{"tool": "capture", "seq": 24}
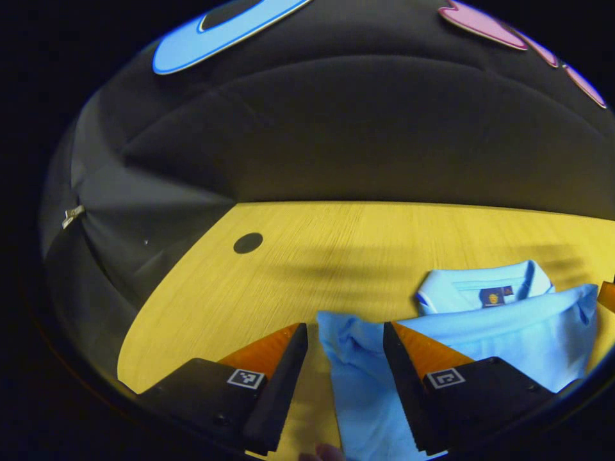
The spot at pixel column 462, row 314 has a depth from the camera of 0.135 m.
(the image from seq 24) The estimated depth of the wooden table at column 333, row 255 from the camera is 0.251 m.
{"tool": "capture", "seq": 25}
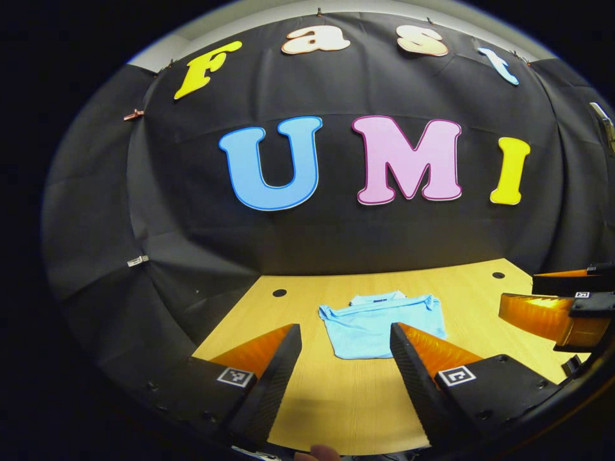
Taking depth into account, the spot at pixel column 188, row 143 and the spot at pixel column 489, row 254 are 1.291 m apart.
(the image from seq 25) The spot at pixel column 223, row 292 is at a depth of 0.800 m.
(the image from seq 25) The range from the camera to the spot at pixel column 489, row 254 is 0.590 m.
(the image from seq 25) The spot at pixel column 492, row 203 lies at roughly 0.520 m from the camera.
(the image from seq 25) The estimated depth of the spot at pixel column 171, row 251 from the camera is 0.685 m.
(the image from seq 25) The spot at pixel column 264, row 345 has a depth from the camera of 0.109 m.
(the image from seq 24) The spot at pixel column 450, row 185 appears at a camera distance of 0.231 m.
